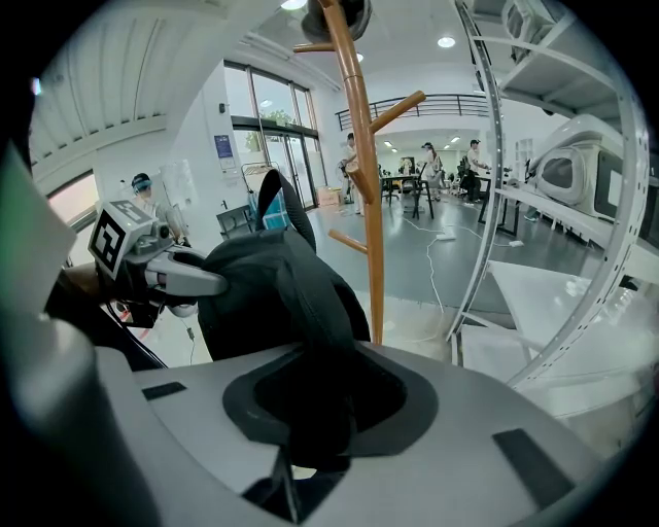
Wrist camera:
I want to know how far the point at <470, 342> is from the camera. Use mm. ~718 mm.
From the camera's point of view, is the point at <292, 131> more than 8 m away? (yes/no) No.
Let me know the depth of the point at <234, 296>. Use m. ~0.159 m.
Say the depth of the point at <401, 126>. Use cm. ~393.7 cm.
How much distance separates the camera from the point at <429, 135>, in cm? ~366.6 cm.
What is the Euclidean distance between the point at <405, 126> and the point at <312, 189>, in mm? ~3861 mm.
